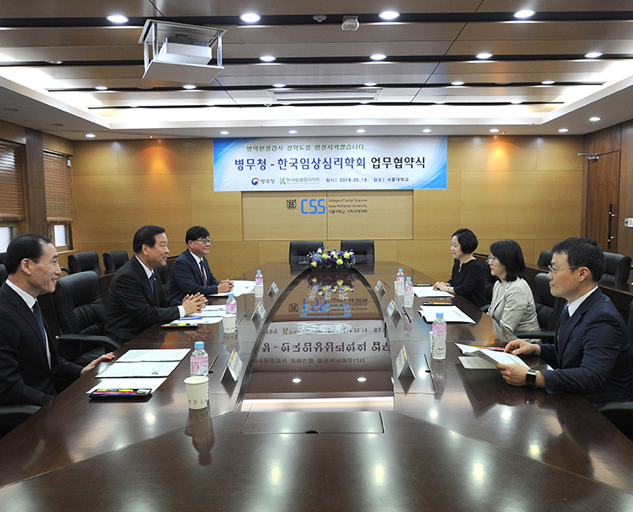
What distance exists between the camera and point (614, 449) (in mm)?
1276

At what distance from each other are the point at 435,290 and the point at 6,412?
3139 mm

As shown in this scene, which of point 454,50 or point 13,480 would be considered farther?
point 454,50

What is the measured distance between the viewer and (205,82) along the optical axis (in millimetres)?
3725

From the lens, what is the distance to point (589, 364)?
5.67 ft

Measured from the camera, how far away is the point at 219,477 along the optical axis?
116 cm

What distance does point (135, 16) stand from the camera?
10.8ft

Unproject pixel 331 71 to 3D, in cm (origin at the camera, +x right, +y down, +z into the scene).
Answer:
(15, -190, 471)

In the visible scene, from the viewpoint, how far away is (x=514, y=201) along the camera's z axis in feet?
25.5

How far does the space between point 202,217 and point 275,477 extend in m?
7.13

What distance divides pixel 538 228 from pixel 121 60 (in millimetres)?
6786

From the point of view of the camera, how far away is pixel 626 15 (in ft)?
10.9

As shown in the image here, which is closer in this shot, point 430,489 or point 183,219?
point 430,489

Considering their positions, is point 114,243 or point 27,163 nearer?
point 27,163

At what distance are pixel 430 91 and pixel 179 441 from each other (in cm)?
527

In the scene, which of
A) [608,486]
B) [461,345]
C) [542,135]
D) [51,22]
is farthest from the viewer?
[542,135]

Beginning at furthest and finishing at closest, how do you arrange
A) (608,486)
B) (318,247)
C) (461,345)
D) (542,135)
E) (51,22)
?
1. (542,135)
2. (318,247)
3. (51,22)
4. (461,345)
5. (608,486)

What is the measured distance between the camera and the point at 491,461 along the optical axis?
121 centimetres

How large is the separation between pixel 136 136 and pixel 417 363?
22.6 ft

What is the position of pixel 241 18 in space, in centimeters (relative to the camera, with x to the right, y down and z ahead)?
(-55, -175, 337)

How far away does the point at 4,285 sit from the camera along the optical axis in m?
2.06

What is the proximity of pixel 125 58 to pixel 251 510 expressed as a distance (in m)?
4.36

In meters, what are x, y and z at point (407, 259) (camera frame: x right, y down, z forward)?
(1.58, 0.06, 7.94)
